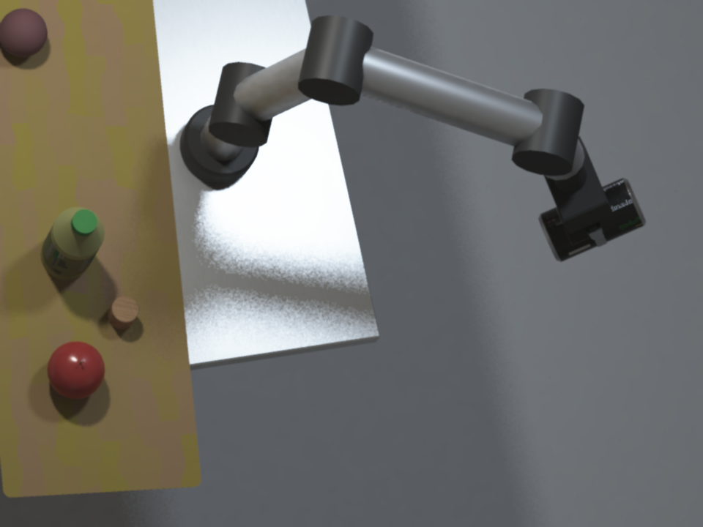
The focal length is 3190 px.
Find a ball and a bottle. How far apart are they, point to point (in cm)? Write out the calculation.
Ball: pixel (23, 32), depth ≈ 394.6 cm
Bottle: pixel (72, 243), depth ≈ 382.5 cm
Gap in the image plane ≈ 27.1 cm
Depth gap = 394.6 - 382.5 = 12.1 cm
Distance = √(gap in the image plane² + depth gap²) = √(27.1² + 12.1²) = 29.7 cm
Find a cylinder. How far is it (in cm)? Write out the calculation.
Position in the image: (123, 312)
Edges: (114, 326), (132, 299)
Apparent size = √((132 - 114)² + (326 - 299)²) = 32 px
True size ≈ 4.0 cm
Distance from the camera = focal length × true size / apparent size = 3190 × 4.0 / 32 = 398.8 cm
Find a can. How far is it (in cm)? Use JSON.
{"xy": [610, 225], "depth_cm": 396.7}
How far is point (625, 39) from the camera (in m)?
5.137
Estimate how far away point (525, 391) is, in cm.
492.0
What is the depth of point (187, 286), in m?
3.967
